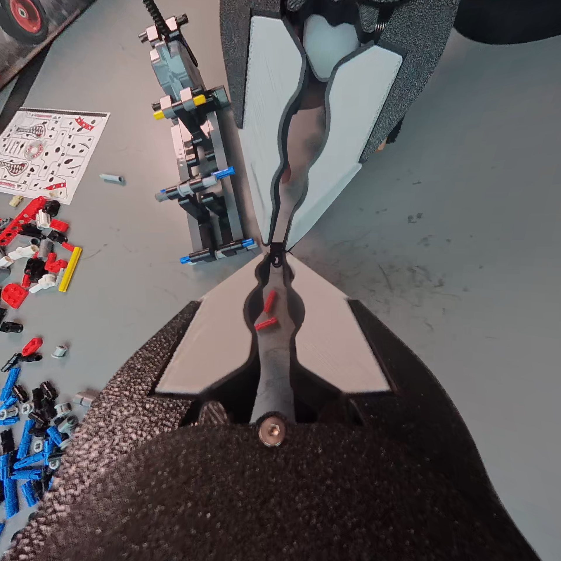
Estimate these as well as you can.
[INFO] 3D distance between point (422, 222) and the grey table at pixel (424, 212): 0.8 centimetres
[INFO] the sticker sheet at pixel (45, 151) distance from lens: 24.8 centimetres
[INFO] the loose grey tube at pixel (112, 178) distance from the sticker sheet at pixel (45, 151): 10.7 centimetres
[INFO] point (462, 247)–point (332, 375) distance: 13.8 centimetres
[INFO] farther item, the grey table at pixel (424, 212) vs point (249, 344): the grey table at pixel (424, 212)
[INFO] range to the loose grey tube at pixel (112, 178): 21.6 centimetres
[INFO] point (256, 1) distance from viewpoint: 9.5 centimetres
